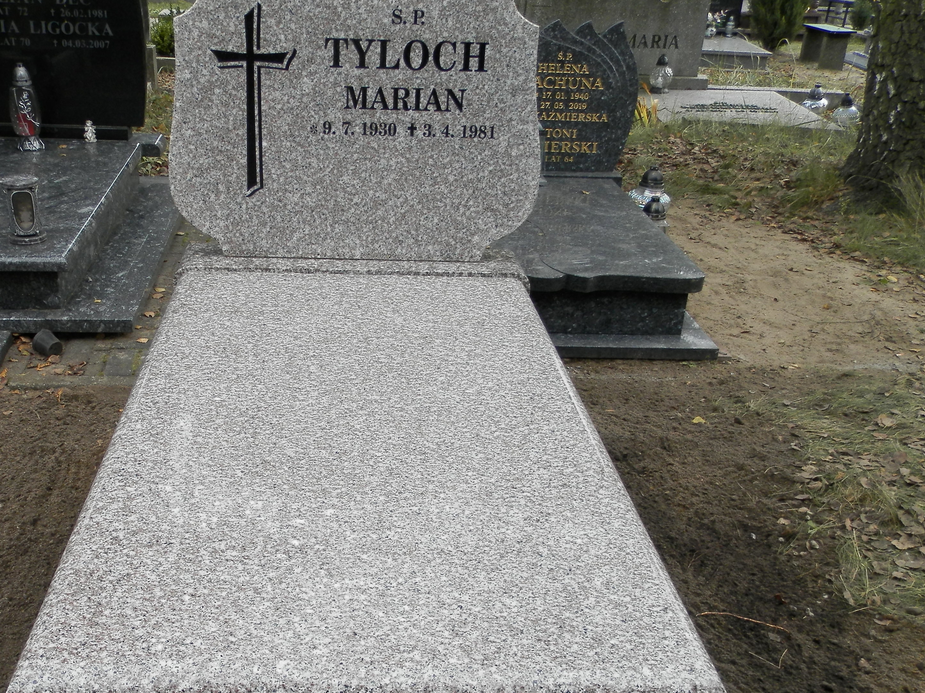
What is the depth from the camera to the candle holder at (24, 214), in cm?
345.8
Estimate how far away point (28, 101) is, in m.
4.055
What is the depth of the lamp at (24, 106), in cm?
411.1
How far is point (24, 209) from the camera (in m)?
3.397
